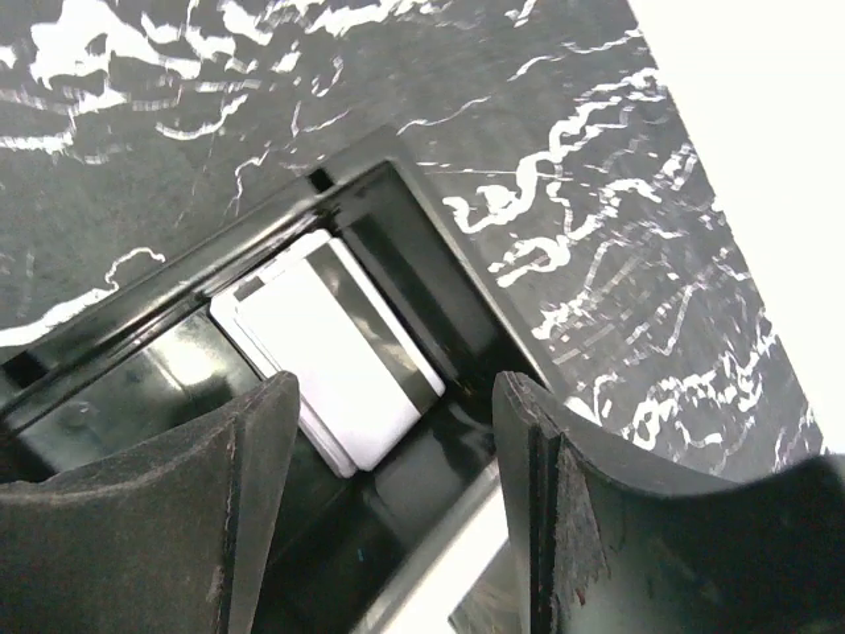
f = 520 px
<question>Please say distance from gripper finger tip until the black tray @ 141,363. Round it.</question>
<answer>11 cm</answer>
